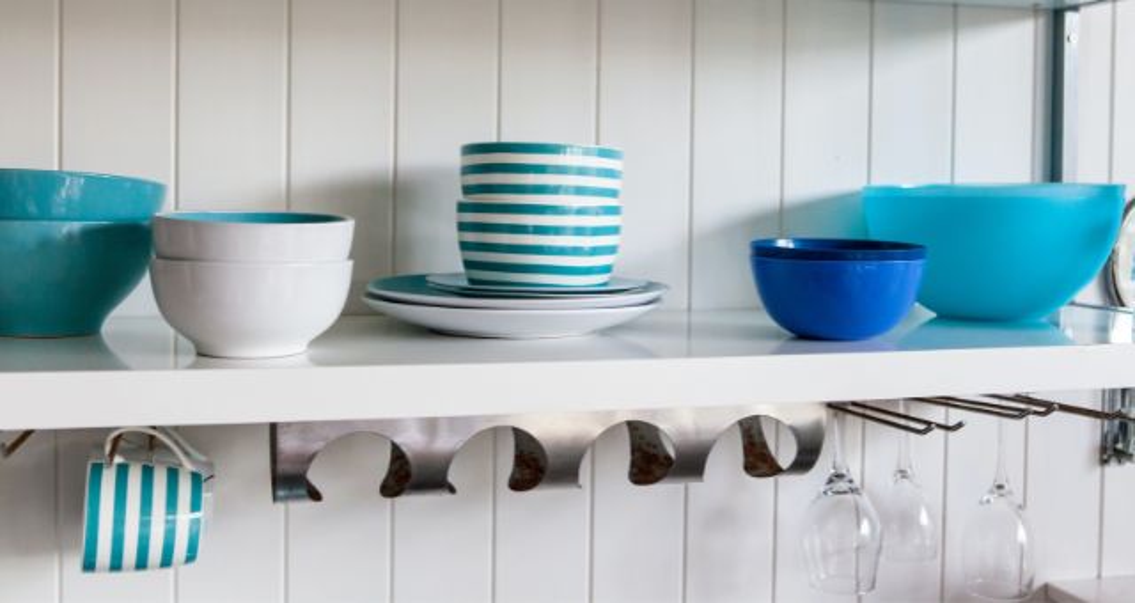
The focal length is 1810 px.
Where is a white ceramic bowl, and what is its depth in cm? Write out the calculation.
Location: (250, 304)
Endpoints: (158, 304), (343, 304)
Size in pixels = 343 − 158 = 185 px
True size ≈ 13.2 cm
Depth = focal length × true size ÷ size in pixels = 1810 × 13.2 ÷ 185 = 129.1 cm
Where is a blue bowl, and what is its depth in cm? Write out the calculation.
Location: (1001, 242)
Endpoints: (871, 236), (1111, 247)
Size in pixels = √((1111 − 871)² + (247 − 236)²) = 240 px
True size ≈ 20.6 cm
Depth = focal length × true size ÷ size in pixels = 1810 × 20.6 ÷ 240 = 155.4 cm
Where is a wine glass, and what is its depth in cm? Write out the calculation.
Location: (841, 531)
Endpoints: (836, 415), (845, 593)
Size in pixels = √((845 − 836)² + (593 − 415)²) = 178 px
True size ≈ 16.2 cm
Depth = focal length × true size ÷ size in pixels = 1810 × 16.2 ÷ 178 = 164.7 cm
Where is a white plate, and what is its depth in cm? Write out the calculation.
Location: (506, 304)
Endpoints: (367, 293), (655, 300)
Size in pixels = √((655 − 367)² + (300 − 293)²) = 288 px
True size ≈ 23.2 cm
Depth = focal length × true size ÷ size in pixels = 1810 × 23.2 ÷ 288 = 145.8 cm
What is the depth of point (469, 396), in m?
1.304
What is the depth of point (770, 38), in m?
1.683
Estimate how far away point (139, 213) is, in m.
1.403
